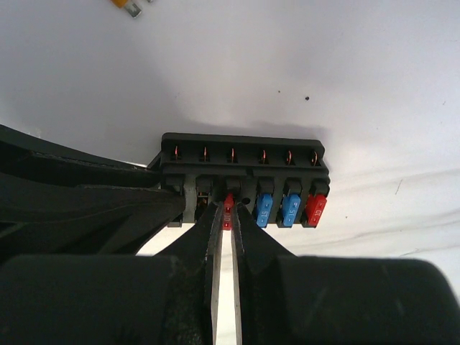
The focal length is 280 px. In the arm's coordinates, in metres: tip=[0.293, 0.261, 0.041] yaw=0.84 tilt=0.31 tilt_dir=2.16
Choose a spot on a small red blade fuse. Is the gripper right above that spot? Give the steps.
Small red blade fuse: pixel (228, 203)
Spot straight below the gripper: (218, 173)
Error right in the image ~ 0.003 m
Error up in the image ~ 0.005 m (measured parallel to the ground, though from here the point appears below the landing spot)
Image right, in the arm's axes = (cos(yaw), sin(yaw)) = (cos(0.84), sin(0.84)) = (0.667, 0.745)
Image up, in the arm's axes = (-sin(yaw), cos(yaw)) = (-0.745, 0.667)
Move = error right * image right + error up * image up = 0.003 * (0.667, 0.745) + 0.005 * (-0.745, 0.667) = (-0.002, 0.006) m
Goal = tip + move = (0.293, 0.261) + (-0.002, 0.006) = (0.291, 0.267) m
Length of the move = sqrt((-0.002)**2 + 0.006**2) = 0.006 m
Lined up (within 0.02 m)? 0.006 < 0.02, so yes
